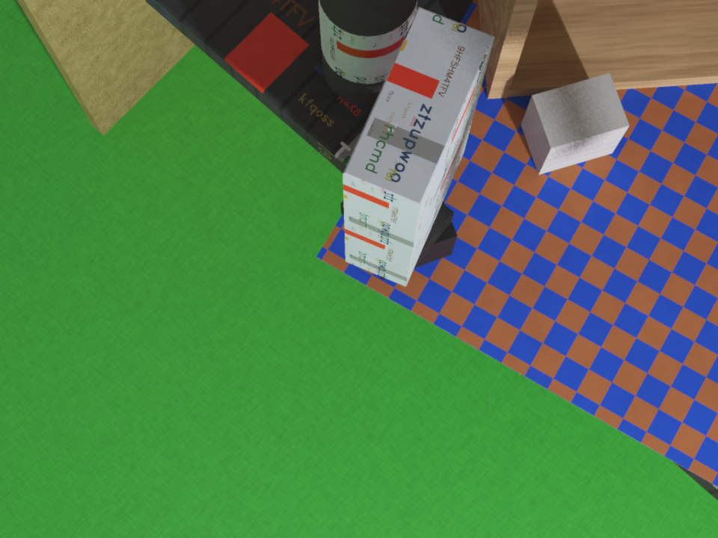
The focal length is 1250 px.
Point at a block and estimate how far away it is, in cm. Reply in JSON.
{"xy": [574, 123], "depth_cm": 79.0}
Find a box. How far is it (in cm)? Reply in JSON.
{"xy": [412, 144], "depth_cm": 58.4}
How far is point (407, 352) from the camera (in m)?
1.550
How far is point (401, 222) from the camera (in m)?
0.618
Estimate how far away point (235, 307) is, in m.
1.563
